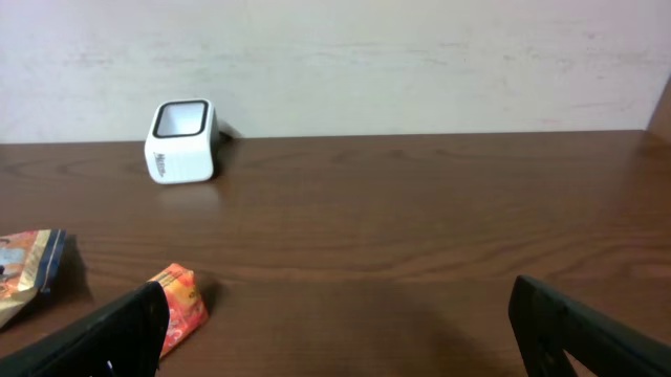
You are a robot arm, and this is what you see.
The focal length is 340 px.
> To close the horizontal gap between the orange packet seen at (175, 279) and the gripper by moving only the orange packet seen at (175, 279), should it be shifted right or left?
right
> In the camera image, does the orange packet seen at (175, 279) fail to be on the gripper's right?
yes
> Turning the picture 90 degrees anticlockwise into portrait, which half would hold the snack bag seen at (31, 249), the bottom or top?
bottom
